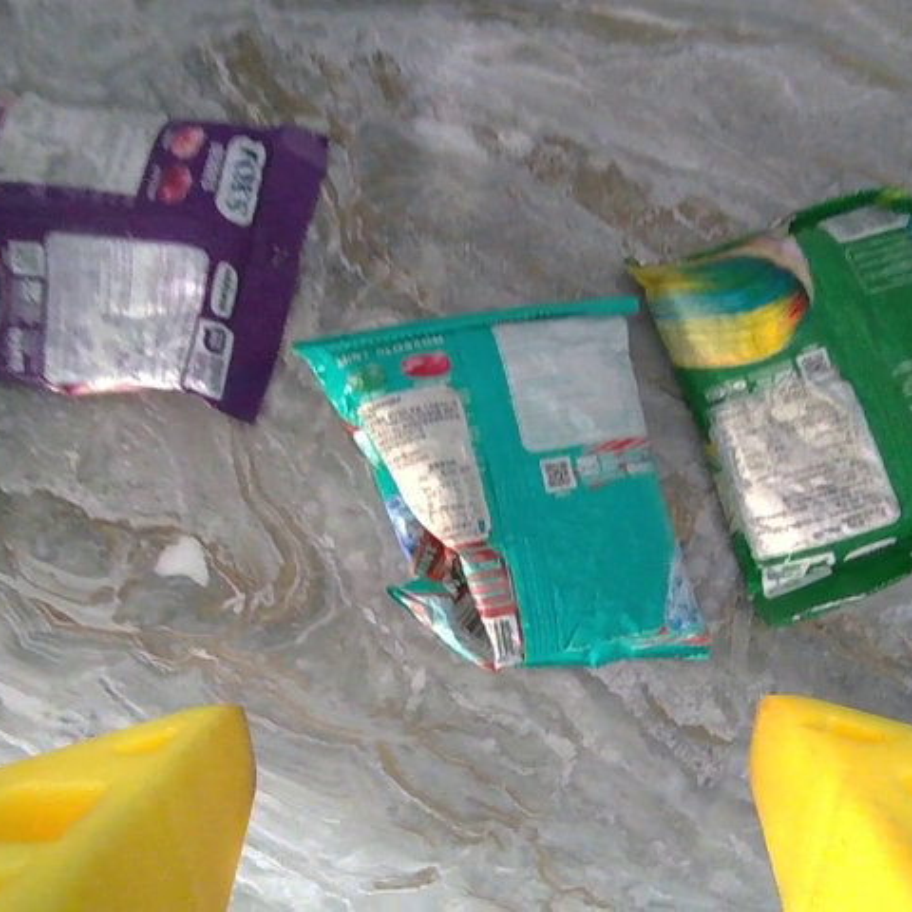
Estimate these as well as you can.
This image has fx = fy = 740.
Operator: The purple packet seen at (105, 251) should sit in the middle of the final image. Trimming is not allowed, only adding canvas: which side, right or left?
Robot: Left
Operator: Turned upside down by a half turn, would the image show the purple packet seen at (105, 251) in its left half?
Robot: No
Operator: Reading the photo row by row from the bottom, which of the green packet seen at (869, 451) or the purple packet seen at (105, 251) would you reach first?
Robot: The green packet
